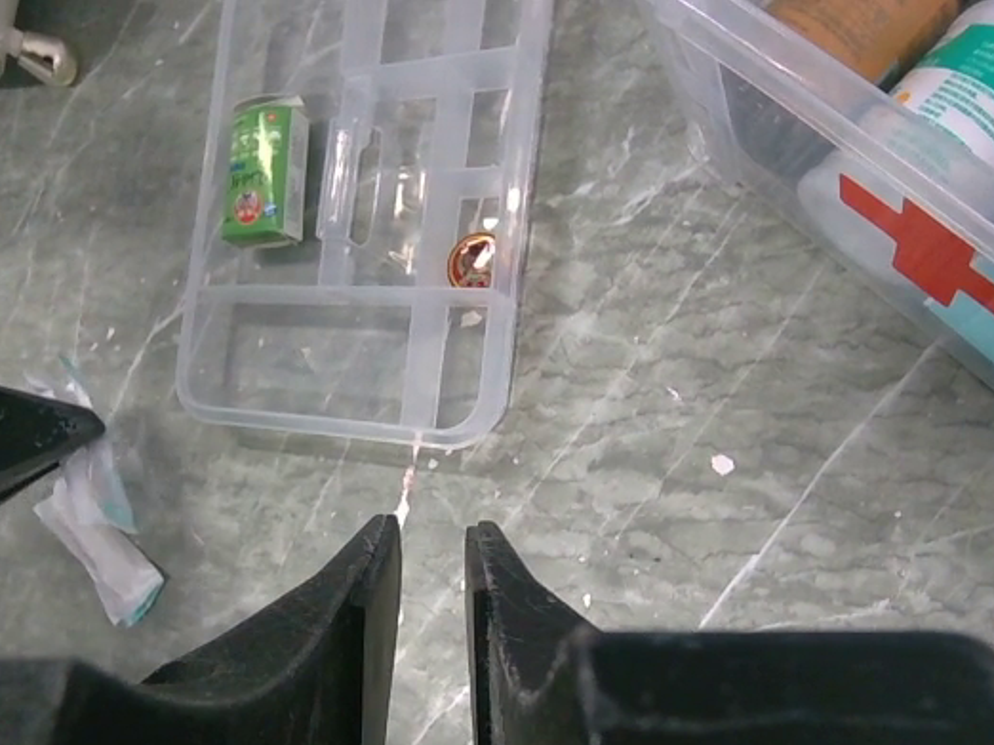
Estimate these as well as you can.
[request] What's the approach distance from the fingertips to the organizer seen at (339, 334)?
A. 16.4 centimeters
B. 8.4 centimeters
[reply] A.
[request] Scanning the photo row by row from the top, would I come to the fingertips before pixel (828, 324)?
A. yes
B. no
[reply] B.
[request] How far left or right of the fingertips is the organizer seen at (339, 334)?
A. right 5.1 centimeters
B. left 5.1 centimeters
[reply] B.
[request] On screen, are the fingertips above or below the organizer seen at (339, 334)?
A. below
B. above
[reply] A.
